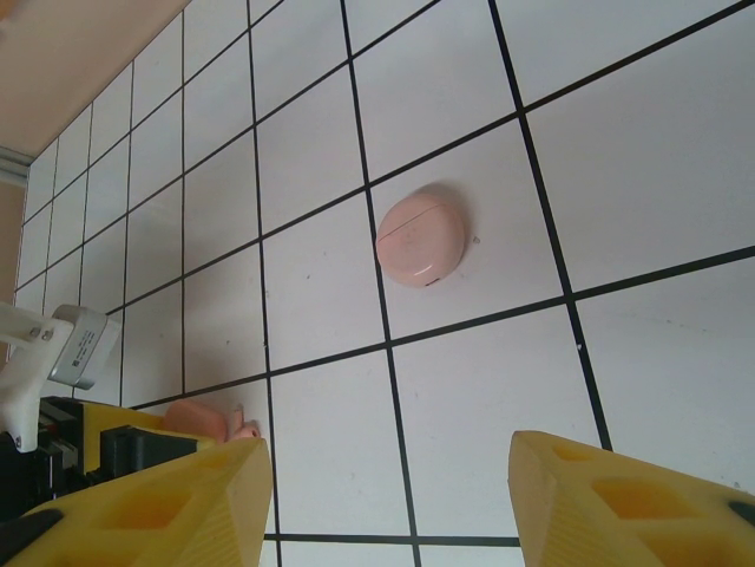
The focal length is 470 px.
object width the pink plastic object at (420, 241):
47 mm
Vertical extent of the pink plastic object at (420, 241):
20 mm
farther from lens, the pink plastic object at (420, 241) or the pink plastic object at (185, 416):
the pink plastic object at (185, 416)
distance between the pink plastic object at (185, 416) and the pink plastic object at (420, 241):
218 mm
